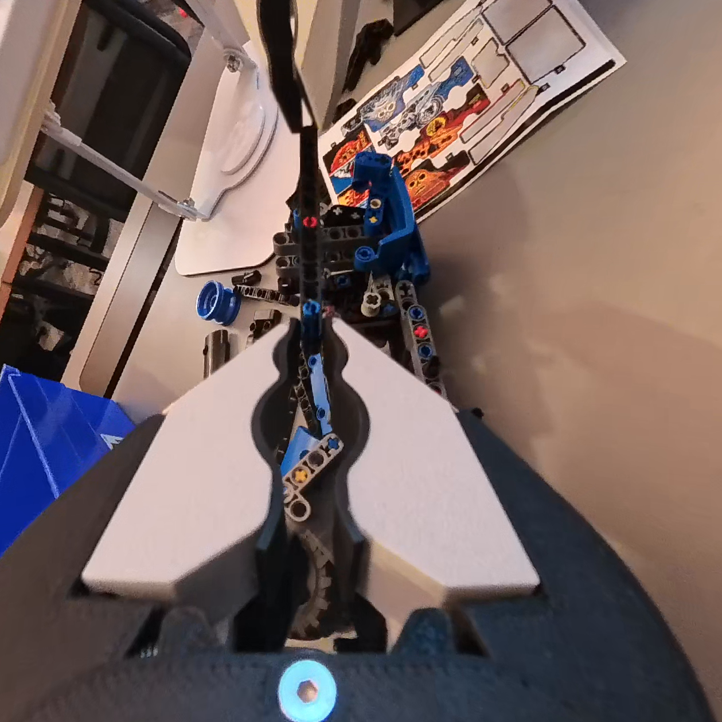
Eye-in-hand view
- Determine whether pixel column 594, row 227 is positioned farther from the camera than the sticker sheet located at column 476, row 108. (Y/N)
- N
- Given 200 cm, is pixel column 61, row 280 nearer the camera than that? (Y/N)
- N
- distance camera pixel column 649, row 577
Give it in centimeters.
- Close to 15.3 cm.
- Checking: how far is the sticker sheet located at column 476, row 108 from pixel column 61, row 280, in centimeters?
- Straight line: 304.5 cm.
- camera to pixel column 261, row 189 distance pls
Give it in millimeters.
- Around 352 mm.
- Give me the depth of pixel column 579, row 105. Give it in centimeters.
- Somewhere near 20.8 cm.
